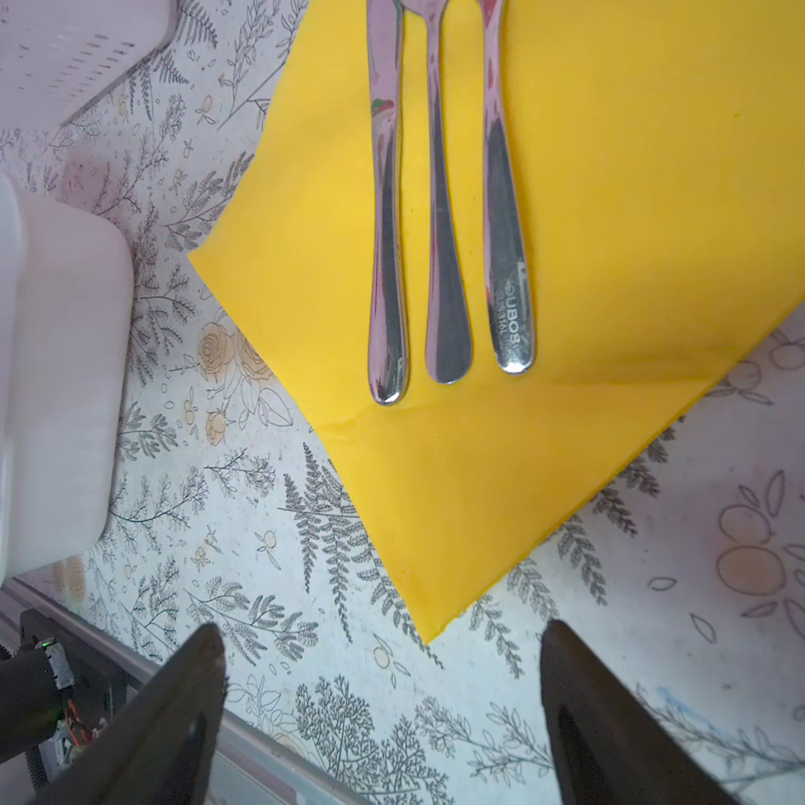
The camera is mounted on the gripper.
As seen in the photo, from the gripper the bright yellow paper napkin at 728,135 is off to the right.
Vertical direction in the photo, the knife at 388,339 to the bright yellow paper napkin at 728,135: up.
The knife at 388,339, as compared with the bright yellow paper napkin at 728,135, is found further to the left in the image.
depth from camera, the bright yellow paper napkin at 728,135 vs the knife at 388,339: closer
